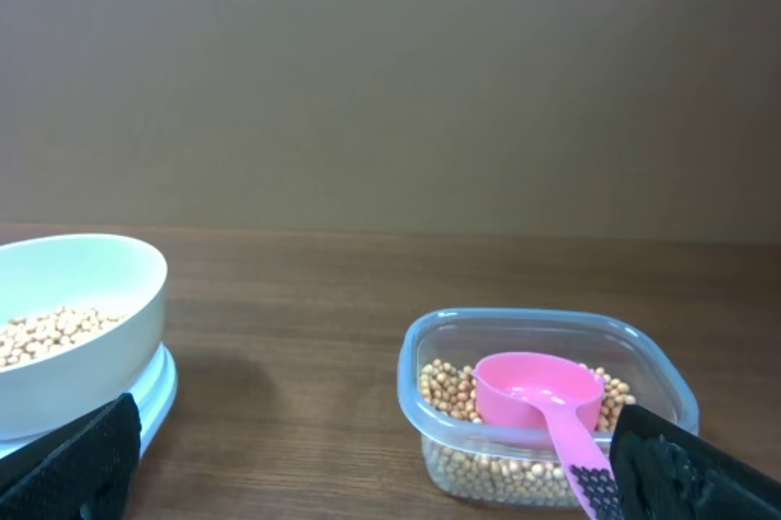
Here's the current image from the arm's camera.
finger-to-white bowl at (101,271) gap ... 35.7cm
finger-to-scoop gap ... 19.7cm
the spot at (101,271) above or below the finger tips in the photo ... above
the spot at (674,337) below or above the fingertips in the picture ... above
